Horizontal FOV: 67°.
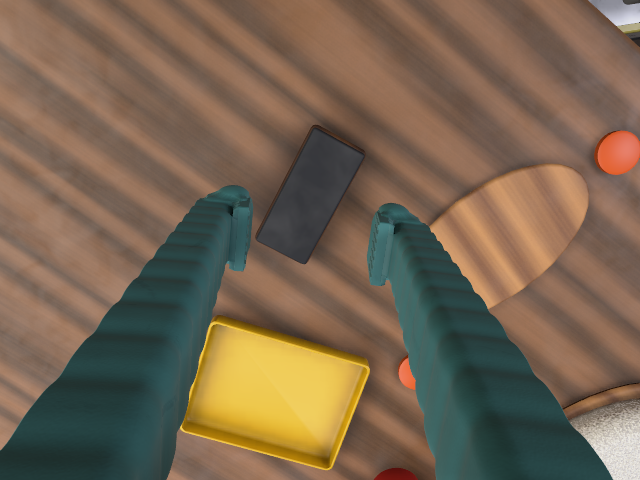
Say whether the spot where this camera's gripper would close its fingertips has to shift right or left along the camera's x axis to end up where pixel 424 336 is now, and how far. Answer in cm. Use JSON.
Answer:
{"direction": "right", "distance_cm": 3.9}

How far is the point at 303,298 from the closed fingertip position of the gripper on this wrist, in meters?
0.229

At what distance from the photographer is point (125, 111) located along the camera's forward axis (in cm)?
47.0

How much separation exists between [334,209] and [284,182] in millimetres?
55

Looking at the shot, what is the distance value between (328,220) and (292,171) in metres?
0.059

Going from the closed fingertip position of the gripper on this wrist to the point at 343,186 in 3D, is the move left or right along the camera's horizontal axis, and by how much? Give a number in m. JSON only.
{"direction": "right", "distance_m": 0.028}

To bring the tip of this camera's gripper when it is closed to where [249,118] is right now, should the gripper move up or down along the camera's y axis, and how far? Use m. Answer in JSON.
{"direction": "up", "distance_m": 0.116}

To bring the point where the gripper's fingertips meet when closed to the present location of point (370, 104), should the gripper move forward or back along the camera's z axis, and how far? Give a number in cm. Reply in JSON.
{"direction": "forward", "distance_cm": 17.0}

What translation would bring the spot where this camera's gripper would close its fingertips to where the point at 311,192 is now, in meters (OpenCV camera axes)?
(-0.002, -0.042, 0.156)

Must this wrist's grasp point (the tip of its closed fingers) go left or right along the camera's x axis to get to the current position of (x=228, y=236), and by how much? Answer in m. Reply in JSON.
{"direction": "left", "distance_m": 0.044}

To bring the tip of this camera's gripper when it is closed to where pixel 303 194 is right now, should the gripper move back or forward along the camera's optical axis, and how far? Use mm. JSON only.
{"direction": "forward", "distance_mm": 157}

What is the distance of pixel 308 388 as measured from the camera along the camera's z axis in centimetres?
54.4

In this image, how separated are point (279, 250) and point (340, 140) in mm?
122

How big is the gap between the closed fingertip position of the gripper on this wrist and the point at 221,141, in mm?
221

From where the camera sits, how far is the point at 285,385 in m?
0.543

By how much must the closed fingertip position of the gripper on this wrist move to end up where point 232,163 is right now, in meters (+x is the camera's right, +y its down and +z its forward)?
(-0.083, -0.073, 0.182)

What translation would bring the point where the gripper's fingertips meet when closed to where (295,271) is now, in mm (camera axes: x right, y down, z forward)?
(-21, 38, 211)

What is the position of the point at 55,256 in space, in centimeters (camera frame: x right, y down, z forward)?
(-27.9, 1.7, 50.4)

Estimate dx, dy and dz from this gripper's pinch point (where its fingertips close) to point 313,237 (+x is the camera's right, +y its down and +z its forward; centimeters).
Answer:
(-0.1, 0.2, 16.7)

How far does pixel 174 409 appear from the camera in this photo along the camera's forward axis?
108 millimetres
